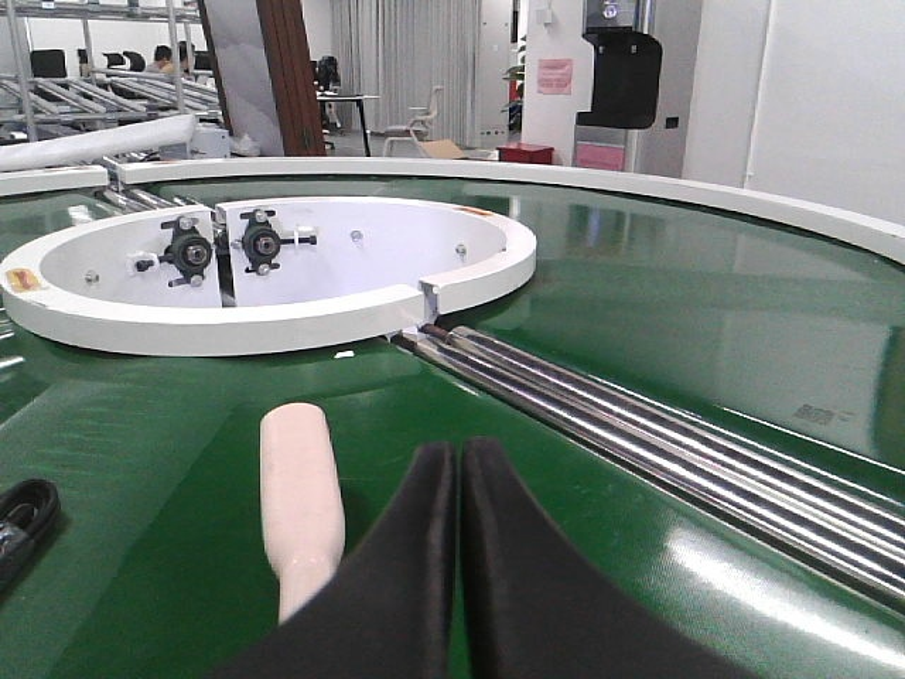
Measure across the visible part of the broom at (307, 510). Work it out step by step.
True size ≈ 4.0 cm
Endpoints: (260, 515), (343, 507)
Apparent size = sqrt((343 - 260)^2 + (515 - 507)^2) = 83 px
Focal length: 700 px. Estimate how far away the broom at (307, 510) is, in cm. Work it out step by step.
Depth = focal length * true size / apparent size = 700 * 4.0 / 83 = 33.7 cm
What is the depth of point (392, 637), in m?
0.064
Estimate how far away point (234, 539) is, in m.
0.393
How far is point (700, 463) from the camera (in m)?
0.471
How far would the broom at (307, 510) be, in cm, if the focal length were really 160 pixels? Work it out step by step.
Depth = focal length * true size / apparent size = 160 * 4.0 / 83 = 7.7 cm
